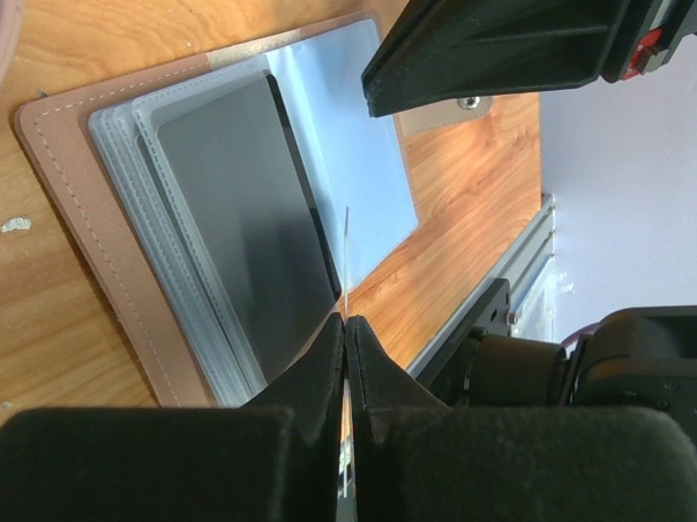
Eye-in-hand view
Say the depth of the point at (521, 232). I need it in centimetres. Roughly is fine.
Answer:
Looking through the camera, the point at (521, 232) is about 47 cm away.
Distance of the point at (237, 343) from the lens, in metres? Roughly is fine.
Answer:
From the viewpoint of this photo, the point at (237, 343) is 0.15 m away.
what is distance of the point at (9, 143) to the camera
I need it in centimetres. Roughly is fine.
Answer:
Looking through the camera, the point at (9, 143) is about 11 cm away.
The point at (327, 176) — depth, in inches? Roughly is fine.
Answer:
From the viewpoint of this photo, the point at (327, 176) is 7 in away.
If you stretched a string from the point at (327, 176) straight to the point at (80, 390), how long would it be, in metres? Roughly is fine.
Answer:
The vector from the point at (327, 176) to the point at (80, 390) has a length of 0.11 m.
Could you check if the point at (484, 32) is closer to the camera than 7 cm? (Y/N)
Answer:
N.
